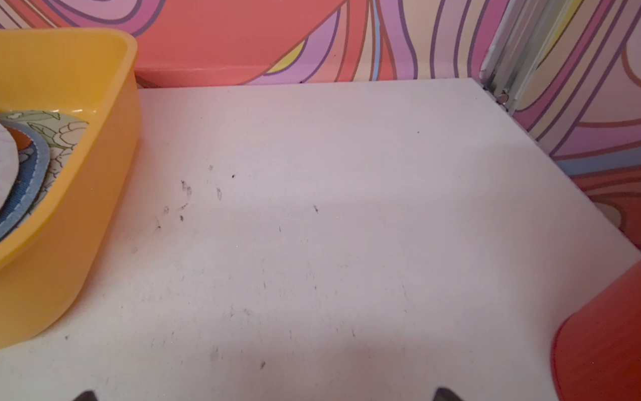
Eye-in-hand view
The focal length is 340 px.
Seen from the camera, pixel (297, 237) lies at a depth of 227 millimetres.
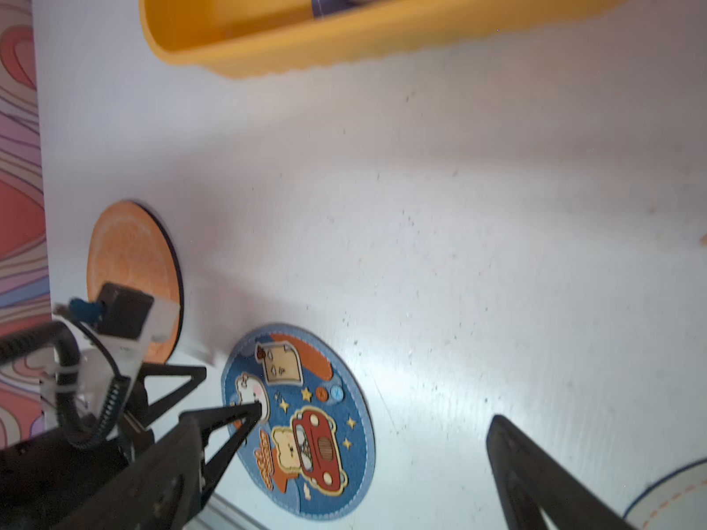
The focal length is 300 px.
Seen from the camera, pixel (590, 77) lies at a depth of 176 millimetres.
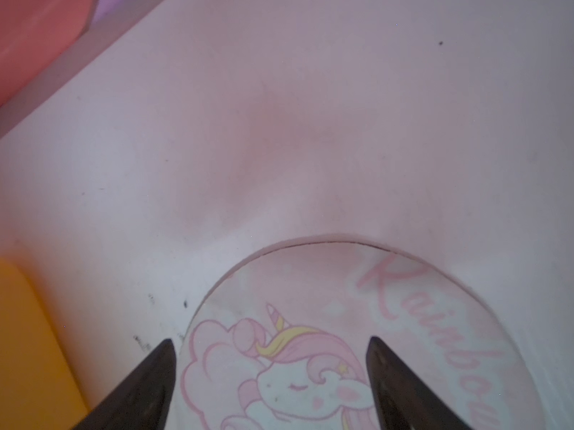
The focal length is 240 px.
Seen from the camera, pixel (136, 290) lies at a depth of 140 millimetres.
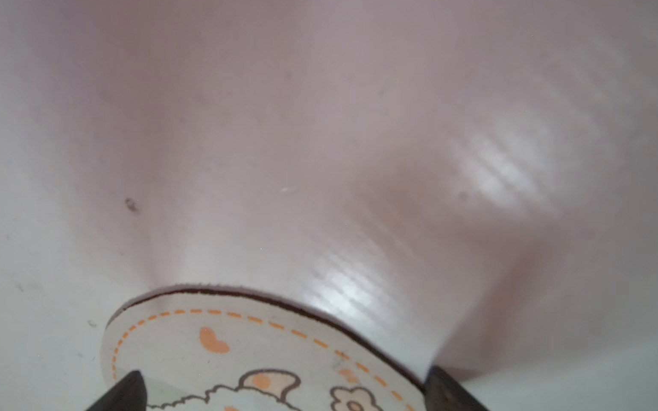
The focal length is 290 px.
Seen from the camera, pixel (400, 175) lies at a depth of 72 millimetres.
